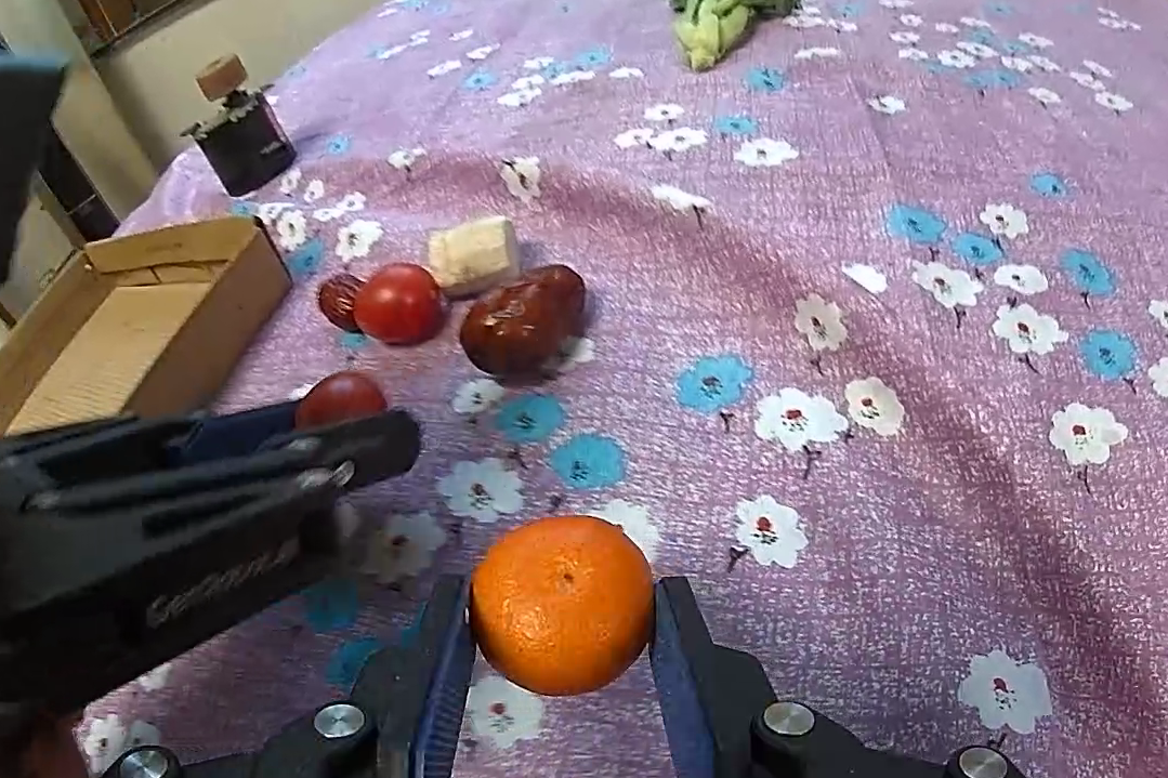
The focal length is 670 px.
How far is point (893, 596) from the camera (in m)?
0.142
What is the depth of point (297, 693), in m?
0.168
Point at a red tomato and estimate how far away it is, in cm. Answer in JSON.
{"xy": [338, 398], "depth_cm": 18.5}
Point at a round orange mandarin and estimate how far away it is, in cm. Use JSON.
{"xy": [563, 606], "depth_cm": 10.9}
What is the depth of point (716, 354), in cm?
20.7
